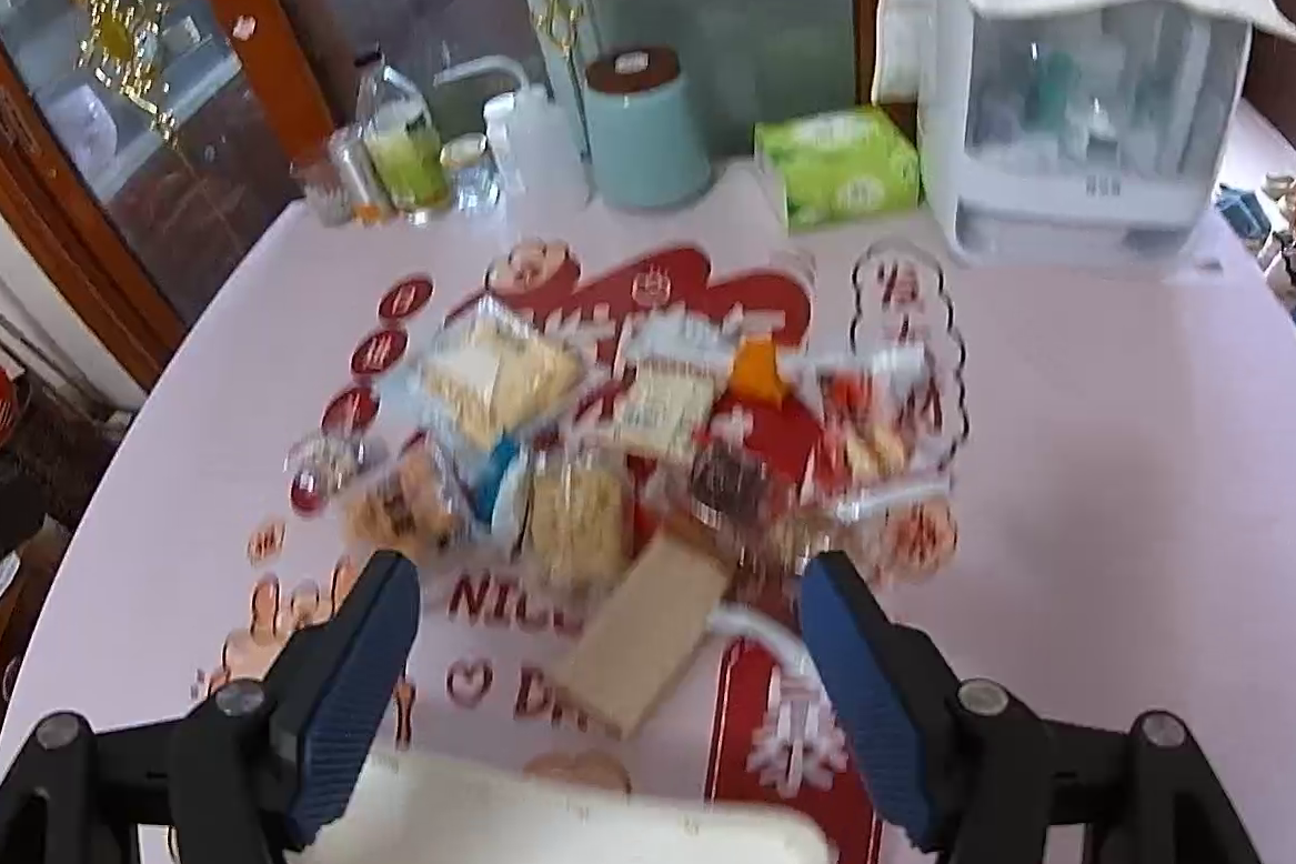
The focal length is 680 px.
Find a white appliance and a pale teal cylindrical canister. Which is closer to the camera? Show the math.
White appliance: pixel (1072, 40), depth ~ 34.5 cm
Pale teal cylindrical canister: pixel (646, 140), depth ~ 57.2 cm
Compare the depths: 34.5 < 57.2
Closer: white appliance
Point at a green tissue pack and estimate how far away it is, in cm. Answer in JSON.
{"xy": [837, 166], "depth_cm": 52.8}
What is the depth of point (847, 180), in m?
0.531
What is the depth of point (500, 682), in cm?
37.2
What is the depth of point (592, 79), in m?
0.563
